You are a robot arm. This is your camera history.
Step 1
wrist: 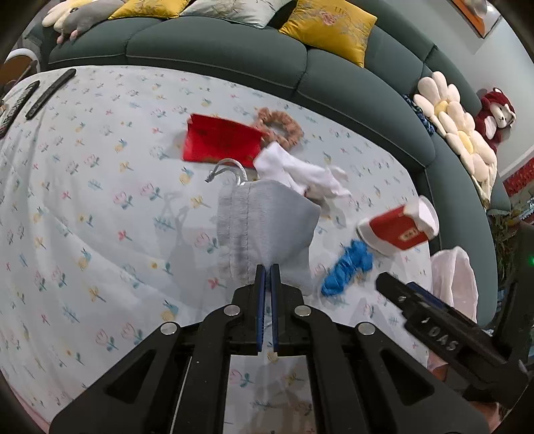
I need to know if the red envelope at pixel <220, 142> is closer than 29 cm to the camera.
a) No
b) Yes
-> b) Yes
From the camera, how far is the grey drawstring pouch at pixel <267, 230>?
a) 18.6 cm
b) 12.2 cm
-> b) 12.2 cm
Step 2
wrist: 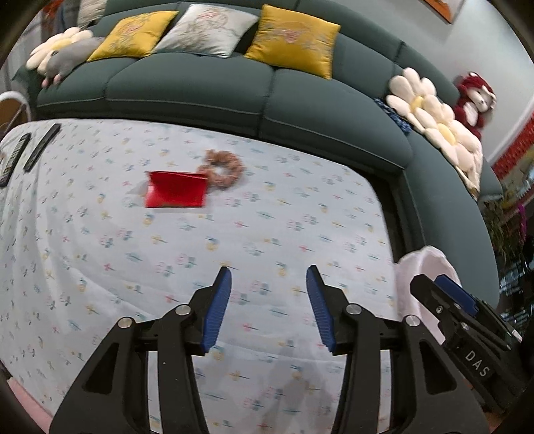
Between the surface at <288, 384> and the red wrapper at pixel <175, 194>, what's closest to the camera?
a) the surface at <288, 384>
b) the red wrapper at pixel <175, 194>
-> a) the surface at <288, 384>
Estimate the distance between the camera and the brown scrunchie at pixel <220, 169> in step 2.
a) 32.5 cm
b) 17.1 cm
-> a) 32.5 cm
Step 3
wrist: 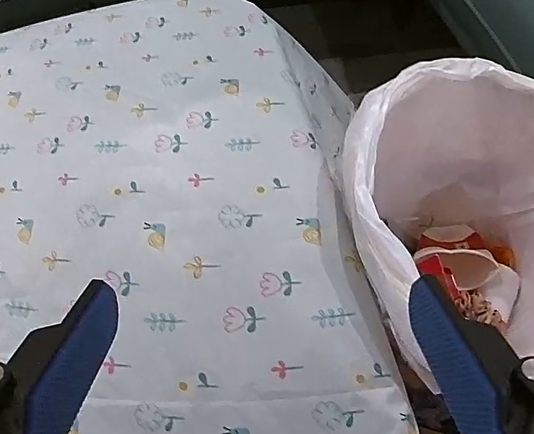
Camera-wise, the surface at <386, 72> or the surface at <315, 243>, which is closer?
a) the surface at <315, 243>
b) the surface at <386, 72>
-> a) the surface at <315, 243>
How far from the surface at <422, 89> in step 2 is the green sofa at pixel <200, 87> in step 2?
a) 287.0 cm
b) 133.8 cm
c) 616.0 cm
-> b) 133.8 cm
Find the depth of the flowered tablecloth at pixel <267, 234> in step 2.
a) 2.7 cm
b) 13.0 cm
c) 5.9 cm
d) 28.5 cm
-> d) 28.5 cm
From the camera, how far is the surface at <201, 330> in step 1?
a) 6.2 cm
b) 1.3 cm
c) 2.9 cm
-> a) 6.2 cm
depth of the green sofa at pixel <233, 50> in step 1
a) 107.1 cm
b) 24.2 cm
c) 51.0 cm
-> c) 51.0 cm
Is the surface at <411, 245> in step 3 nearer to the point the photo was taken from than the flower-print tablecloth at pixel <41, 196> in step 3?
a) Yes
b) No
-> b) No
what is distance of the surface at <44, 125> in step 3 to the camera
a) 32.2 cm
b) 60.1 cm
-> a) 32.2 cm
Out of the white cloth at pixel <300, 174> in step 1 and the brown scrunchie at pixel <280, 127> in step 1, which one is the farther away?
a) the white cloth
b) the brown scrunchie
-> b) the brown scrunchie
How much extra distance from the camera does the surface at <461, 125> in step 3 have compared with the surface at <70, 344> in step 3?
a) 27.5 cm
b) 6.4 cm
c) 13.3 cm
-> a) 27.5 cm
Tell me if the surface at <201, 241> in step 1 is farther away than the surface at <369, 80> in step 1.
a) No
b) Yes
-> a) No
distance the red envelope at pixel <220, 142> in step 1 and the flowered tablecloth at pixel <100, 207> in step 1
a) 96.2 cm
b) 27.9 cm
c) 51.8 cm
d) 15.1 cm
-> d) 15.1 cm
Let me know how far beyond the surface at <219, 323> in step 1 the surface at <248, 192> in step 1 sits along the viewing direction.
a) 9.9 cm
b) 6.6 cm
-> b) 6.6 cm
